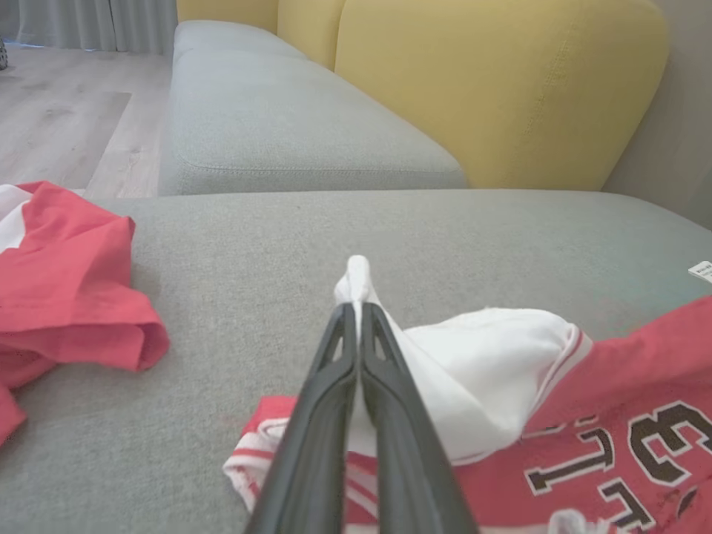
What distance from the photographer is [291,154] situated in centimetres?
60.1

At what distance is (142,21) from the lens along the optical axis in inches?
113.02

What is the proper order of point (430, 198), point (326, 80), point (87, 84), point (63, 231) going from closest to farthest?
point (63, 231)
point (430, 198)
point (326, 80)
point (87, 84)

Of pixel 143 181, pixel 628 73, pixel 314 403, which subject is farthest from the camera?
pixel 143 181

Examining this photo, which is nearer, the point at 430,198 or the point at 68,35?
the point at 430,198

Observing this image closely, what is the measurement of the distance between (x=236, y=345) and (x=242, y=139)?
0.474 metres

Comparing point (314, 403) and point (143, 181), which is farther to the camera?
point (143, 181)

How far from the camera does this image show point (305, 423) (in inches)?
2.54

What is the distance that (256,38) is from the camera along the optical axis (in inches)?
67.12

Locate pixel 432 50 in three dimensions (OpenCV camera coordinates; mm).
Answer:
(185, -518, 882)

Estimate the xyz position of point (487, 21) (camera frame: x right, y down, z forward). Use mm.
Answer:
(259, -482, 720)

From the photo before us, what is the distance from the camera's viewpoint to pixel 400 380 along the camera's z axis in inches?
2.98

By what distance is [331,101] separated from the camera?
2.805 feet

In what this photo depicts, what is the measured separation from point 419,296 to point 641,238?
364 mm

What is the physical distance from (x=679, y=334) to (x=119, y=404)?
0.327 meters

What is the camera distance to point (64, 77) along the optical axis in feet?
6.802

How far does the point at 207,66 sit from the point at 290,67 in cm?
25.7

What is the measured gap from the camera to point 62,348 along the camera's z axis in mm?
177

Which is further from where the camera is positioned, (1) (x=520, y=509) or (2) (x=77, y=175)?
(2) (x=77, y=175)

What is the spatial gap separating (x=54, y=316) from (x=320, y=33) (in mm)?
1791

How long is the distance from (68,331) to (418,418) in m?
0.194

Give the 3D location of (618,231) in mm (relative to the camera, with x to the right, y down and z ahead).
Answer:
(336, -46, 457)

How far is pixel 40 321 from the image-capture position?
16.5 centimetres
